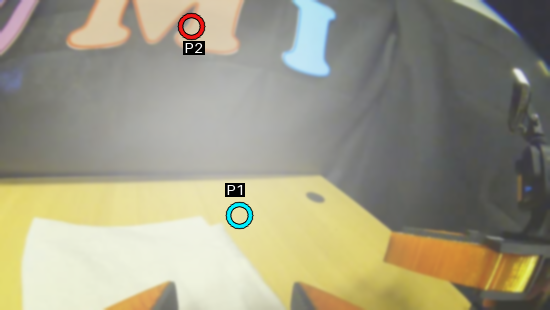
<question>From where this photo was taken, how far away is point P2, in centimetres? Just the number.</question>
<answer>35.7</answer>
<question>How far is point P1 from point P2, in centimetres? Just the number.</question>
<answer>43.8</answer>
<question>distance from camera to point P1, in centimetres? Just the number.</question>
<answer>42.0</answer>
